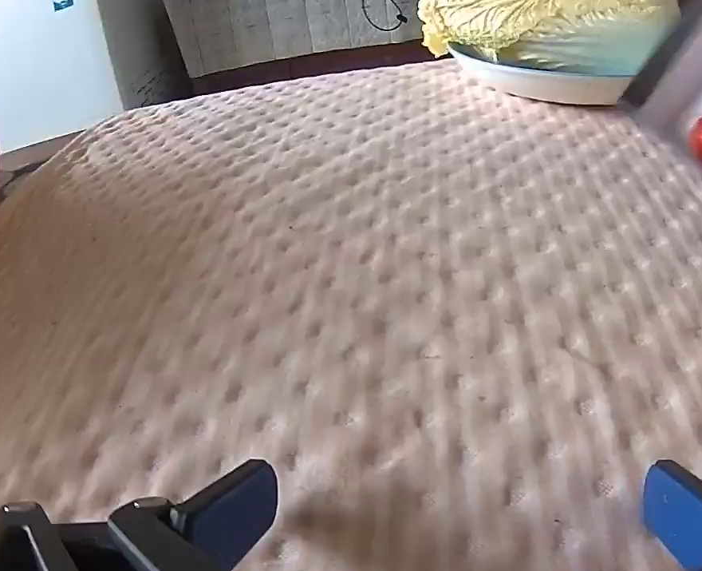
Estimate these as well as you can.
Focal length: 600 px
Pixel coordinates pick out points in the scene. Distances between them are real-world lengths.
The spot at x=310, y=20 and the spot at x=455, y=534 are 68.3in apart.
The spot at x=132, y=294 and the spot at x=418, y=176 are 6.3in apart.
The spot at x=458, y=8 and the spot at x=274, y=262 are 10.4in apart.
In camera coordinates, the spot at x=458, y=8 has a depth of 16.1in.
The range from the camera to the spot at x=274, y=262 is 10.7in.
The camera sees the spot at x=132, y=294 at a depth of 10.6in.
